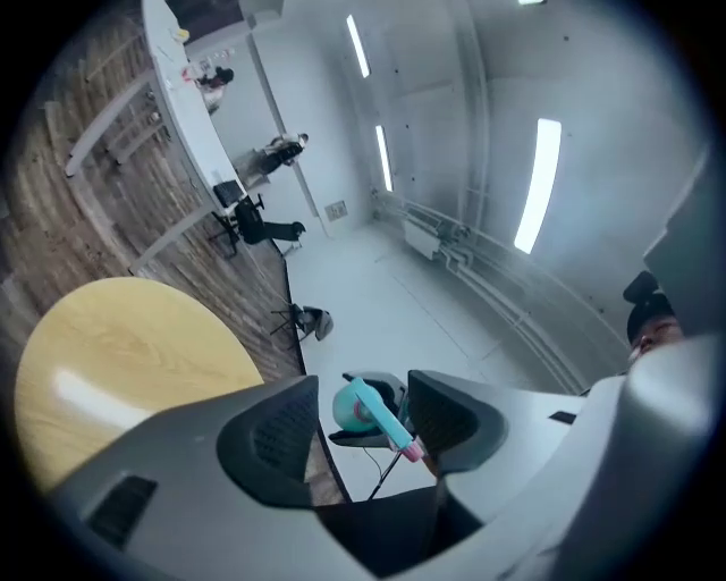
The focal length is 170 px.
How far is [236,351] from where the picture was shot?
49.5 cm

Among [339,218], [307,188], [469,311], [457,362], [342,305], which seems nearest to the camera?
[457,362]

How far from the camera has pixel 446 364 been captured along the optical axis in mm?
2200

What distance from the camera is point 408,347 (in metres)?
2.51

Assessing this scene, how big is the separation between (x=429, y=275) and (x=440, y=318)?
3.287ft

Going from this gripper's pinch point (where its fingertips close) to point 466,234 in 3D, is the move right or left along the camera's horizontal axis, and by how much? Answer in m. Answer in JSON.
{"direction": "right", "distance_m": 1.443}

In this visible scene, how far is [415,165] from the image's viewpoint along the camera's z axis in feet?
10.34

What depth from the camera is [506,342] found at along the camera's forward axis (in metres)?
2.12

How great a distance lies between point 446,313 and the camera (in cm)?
270.9

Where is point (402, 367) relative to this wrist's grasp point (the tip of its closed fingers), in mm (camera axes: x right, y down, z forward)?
(550, 1103, 2235)

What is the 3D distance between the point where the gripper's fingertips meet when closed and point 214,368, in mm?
524

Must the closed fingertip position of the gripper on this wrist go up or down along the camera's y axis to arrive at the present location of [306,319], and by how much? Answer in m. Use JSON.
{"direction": "down", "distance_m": 0.410}

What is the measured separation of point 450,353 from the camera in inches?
89.85

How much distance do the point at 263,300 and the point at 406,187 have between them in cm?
391.7

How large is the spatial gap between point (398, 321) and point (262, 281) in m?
2.53

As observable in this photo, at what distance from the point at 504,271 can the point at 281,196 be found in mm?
5068

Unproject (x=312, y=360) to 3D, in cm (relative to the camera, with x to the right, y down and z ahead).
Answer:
(-86.8, 122.1, 270.7)

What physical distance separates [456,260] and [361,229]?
3232 mm

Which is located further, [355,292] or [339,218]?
[339,218]

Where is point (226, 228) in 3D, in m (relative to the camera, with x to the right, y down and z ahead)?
(-1.916, -0.832, 1.942)

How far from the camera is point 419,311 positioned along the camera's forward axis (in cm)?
286.3

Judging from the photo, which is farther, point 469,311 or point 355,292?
point 355,292

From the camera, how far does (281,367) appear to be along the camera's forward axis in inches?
84.28

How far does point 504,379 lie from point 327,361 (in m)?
2.68

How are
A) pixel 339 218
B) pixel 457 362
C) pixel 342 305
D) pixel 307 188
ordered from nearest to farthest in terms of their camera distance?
pixel 457 362
pixel 342 305
pixel 307 188
pixel 339 218

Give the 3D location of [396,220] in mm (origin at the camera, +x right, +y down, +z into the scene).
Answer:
(925, -1925, 4643)

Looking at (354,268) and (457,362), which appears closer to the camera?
(457,362)
